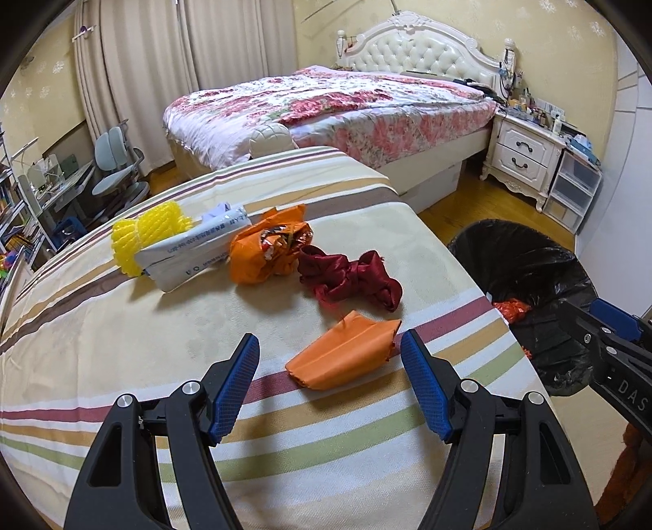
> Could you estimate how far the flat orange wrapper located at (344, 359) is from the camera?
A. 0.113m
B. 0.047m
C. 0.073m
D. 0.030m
A. 0.113m
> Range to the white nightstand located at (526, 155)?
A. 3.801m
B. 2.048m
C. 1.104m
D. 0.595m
C. 1.104m
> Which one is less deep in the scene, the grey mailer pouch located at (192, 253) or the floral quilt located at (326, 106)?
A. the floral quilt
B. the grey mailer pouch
B. the grey mailer pouch
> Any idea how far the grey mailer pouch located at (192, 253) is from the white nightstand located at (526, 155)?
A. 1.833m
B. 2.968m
A. 1.833m
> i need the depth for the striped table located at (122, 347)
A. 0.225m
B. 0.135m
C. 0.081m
B. 0.135m
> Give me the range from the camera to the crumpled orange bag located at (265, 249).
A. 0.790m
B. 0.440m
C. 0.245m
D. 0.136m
D. 0.136m
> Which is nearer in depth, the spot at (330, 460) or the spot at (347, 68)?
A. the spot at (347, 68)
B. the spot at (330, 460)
B. the spot at (330, 460)
